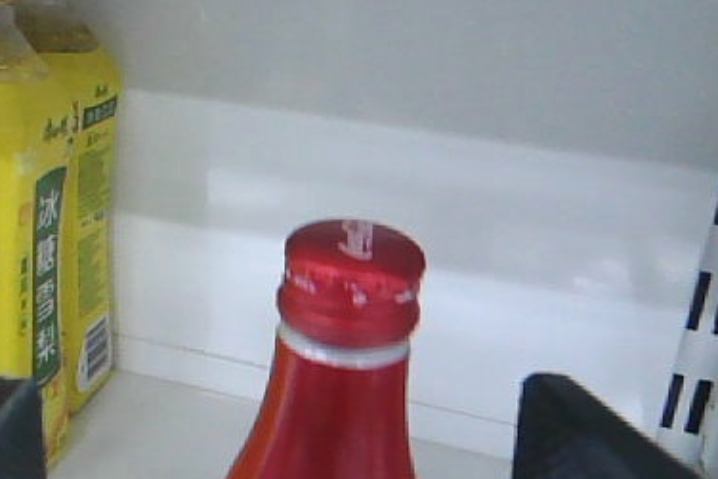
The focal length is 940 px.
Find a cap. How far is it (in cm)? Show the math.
Location: (350, 285)
Edge pixels: (286, 275), (416, 291)
Span in pixels = √((416 - 286)² + (291 - 275)²) = 131 px
Physical span ≈ 2.5 cm
Depth = focal length × physical span / span in pixels = 940 × 2.5 / 131 = 17.9 cm
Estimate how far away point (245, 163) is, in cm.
44.0
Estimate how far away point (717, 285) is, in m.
0.404
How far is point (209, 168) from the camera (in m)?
0.446
